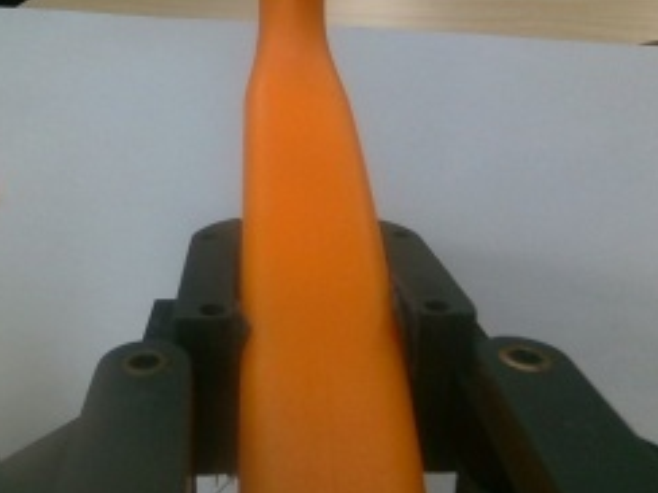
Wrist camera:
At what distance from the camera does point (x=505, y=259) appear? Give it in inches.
8.0 in.
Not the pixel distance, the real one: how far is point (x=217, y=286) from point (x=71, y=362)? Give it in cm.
13.4 cm.
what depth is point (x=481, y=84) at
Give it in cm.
27.7 cm.
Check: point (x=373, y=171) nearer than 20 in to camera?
Yep.
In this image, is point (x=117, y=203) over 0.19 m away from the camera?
Yep.
